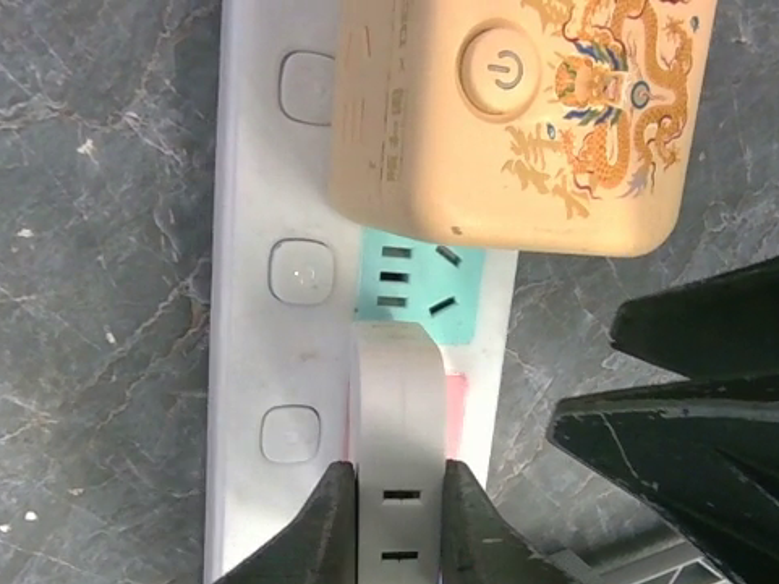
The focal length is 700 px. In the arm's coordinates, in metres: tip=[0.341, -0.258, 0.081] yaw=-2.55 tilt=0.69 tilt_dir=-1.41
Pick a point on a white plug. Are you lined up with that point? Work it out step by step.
White plug: pixel (399, 389)
Spot straight below the gripper: (400, 477)
Offset right in the image ~ -0.004 m
Offset up in the image ~ 0.022 m
Image right, in the arm's axes = (cos(yaw), sin(yaw)) = (cos(-2.55), sin(-2.55)) = (-0.830, -0.558)
Image up, in the arm's axes = (-sin(yaw), cos(yaw)) = (0.558, -0.830)
Move = offset right * image right + offset up * image up = -0.004 * (-0.830, -0.558) + 0.022 * (0.558, -0.830) = (0.016, -0.016) m
Goal = tip + move = (0.341, -0.258) + (0.016, -0.016) = (0.357, -0.274) m
Length of the move = sqrt(0.016**2 + (-0.016)**2) = 0.023 m
Lined up (within 0.02 m)? 0.023 >= 0.02, so no
